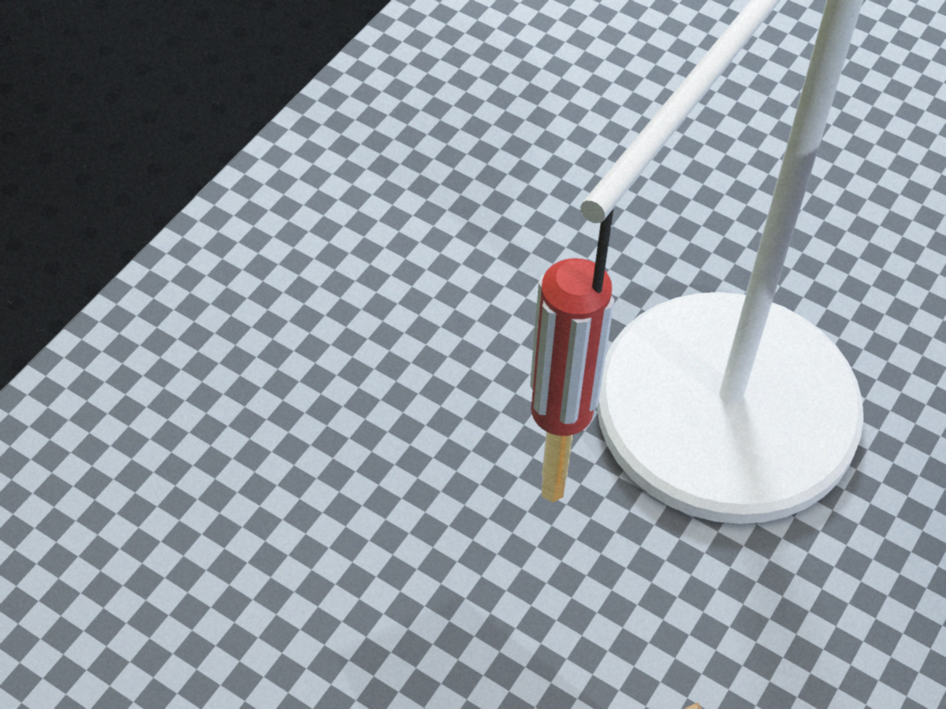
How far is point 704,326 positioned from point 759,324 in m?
0.070

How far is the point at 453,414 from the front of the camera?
25.11 inches

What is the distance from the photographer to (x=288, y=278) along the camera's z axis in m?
0.678

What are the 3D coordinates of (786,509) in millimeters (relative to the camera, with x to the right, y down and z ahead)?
(126, 62, 602)

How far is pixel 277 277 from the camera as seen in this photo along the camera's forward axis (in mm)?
678

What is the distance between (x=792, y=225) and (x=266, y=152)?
290 mm

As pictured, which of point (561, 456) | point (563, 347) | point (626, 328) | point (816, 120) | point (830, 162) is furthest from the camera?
point (830, 162)

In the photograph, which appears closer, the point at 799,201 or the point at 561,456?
the point at 561,456

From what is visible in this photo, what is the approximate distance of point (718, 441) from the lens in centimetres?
61.6

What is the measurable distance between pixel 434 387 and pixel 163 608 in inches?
5.82

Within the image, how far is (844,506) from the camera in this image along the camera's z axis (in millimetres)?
615

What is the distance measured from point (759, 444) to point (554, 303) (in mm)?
308

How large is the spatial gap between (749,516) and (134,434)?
257 millimetres

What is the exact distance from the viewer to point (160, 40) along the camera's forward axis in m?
1.860

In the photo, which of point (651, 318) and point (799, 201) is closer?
point (799, 201)

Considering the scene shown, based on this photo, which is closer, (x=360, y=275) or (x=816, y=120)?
(x=816, y=120)

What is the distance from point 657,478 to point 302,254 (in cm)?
19.8

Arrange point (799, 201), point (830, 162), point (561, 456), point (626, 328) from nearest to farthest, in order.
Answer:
point (561, 456) → point (799, 201) → point (626, 328) → point (830, 162)

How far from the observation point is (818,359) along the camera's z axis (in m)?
0.640

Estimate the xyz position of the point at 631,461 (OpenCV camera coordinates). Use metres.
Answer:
(0.065, 0.044, 0.612)

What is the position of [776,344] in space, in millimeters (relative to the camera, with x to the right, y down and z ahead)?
(131, -4, 644)

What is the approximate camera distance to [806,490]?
0.603 m

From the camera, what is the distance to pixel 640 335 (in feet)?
2.119
